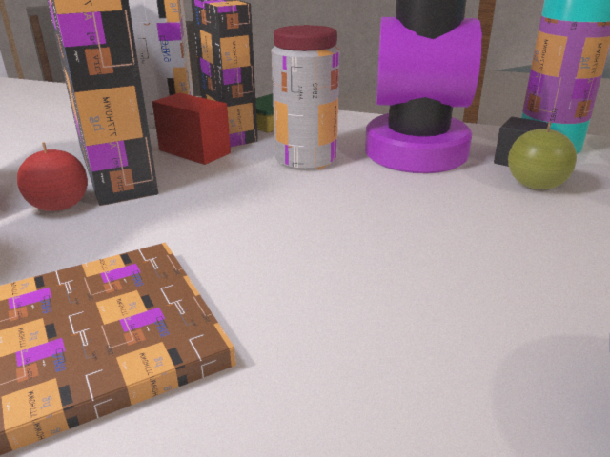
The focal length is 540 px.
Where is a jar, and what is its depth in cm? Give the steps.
Pixel: (305, 95)
Edges: (305, 25), (305, 169)
Apparent size = 169 - 25 = 144 px
Physical size ~ 15.2 cm
Distance = focal length * physical size / apparent size = 540 * 15.2 / 144 = 57.0 cm
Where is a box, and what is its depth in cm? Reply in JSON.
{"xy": [192, 128], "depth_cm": 60.8}
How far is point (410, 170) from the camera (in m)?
0.594
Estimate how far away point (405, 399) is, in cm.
31.6
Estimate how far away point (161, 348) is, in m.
0.333
